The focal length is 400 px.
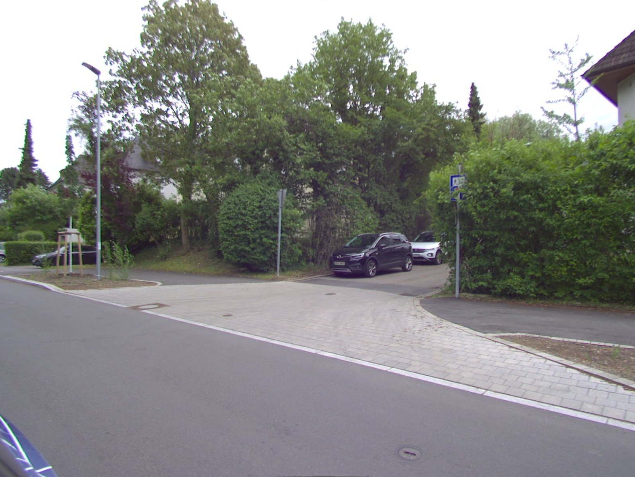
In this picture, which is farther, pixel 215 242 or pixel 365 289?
pixel 215 242

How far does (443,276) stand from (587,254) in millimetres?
6902

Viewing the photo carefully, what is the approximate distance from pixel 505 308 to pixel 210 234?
14807 mm

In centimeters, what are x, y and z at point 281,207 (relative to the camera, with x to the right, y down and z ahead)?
(-127, -108, 1420)

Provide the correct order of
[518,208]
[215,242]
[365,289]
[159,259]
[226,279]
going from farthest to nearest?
[159,259]
[215,242]
[226,279]
[365,289]
[518,208]

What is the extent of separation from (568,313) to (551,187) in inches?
101

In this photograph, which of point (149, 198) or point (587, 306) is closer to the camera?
point (587, 306)

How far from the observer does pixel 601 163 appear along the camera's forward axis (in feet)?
25.5

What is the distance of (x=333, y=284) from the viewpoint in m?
13.0

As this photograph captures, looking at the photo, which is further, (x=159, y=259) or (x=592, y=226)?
(x=159, y=259)

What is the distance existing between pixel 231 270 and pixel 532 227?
12200 millimetres

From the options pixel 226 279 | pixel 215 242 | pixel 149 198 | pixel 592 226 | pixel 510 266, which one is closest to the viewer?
pixel 592 226

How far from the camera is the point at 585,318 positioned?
22.4ft

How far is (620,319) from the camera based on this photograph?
6.62 m

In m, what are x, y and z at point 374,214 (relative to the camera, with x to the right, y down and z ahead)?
(2.70, -1.11, 18.58)

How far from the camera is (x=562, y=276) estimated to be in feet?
30.3

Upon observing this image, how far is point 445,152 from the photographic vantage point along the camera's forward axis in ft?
66.6

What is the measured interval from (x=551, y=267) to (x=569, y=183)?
1.76 metres

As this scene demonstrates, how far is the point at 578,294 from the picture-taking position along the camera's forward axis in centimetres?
811

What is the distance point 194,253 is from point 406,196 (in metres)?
11.7

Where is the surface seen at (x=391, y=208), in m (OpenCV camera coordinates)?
(3.69, -1.47, 19.63)

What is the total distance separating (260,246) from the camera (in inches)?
589

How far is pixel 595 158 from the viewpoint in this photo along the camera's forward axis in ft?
26.2
